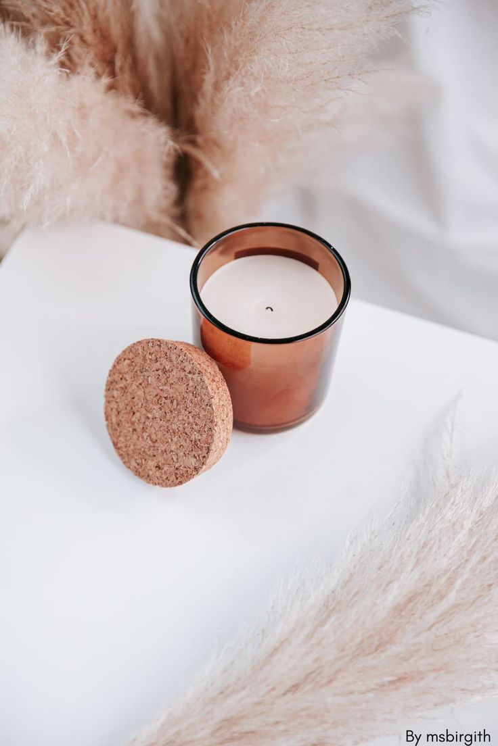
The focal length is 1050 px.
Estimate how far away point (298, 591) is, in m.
0.51
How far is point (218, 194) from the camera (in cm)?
65.4
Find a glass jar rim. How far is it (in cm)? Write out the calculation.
Pixel: (259, 338)
Edge pixels: (190, 280), (350, 292)
Size in the image = sqrt((350 - 190)**2 + (292 - 280)**2) = 160 px
Actual size ~ 7.9 cm
Depth = focal length * actual size / size in the image = 1050 * 7.9 / 160 = 51.8 cm
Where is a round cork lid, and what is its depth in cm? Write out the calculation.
Pixel: (167, 411)
Edge pixels: (151, 339), (184, 482)
Size in the image = sqrt((184 - 151)**2 + (482 - 339)**2) = 147 px
Actual size ~ 7.5 cm
Depth = focal length * actual size / size in the image = 1050 * 7.5 / 147 = 53.6 cm
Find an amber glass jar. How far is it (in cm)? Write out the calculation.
Pixel: (274, 361)
Edge pixels: (265, 222), (277, 430)
Size in the image = sqrt((277 - 265)**2 + (430 - 222)**2) = 208 px
Actual size ~ 10.7 cm
Depth = focal length * actual size / size in the image = 1050 * 10.7 / 208 = 54.0 cm
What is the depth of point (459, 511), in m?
0.51
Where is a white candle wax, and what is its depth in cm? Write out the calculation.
Pixel: (269, 296)
Edge pixels: (201, 291), (337, 301)
Size in the image = sqrt((337 - 201)**2 + (301 - 291)**2) = 136 px
Actual size ~ 7.1 cm
Depth = focal length * actual size / size in the image = 1050 * 7.1 / 136 = 54.8 cm
